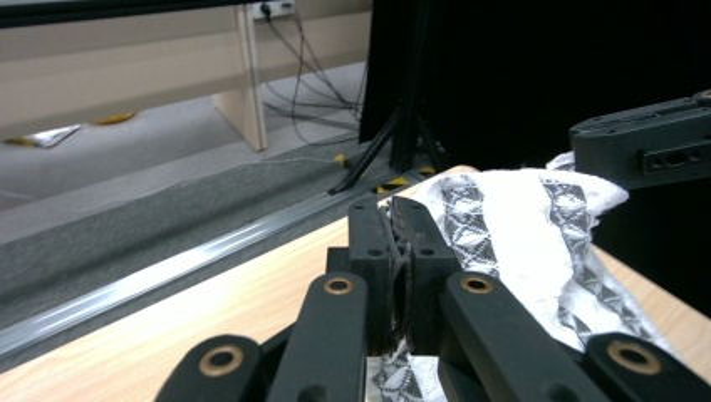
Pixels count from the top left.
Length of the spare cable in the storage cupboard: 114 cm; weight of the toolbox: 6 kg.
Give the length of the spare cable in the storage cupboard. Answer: 114 cm
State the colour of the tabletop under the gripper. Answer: The tabletop is a light wood brown.
How far is the spot at pixel 56,138 from where the picture was taken, in feet? Number only. Answer: 5.5
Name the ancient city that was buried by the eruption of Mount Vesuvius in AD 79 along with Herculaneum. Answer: Pompeii
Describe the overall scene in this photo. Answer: A black robotic gripper reaches over a light wooden table where a patterned piece of fabric lies, with another black robotic part visible at the right. Behind the table are a grey floor, a metal strip, a desk with cables hanging near it, and a large black backdrop.
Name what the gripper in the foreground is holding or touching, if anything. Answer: A white and grey patterned cloth
